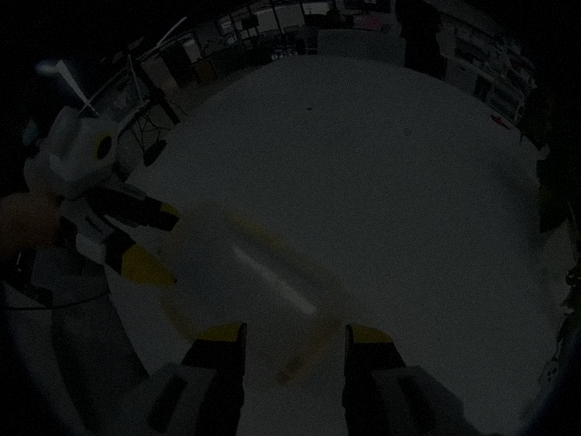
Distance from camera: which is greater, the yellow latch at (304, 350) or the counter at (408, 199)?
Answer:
The counter
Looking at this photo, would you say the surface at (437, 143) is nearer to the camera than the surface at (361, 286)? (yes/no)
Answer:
No
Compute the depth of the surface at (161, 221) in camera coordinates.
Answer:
18.6 centimeters
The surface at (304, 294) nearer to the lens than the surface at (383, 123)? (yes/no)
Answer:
Yes
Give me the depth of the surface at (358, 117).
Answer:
31.6 centimeters
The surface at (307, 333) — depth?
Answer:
18.0 centimeters
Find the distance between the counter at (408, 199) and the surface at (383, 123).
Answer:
18.3 centimeters
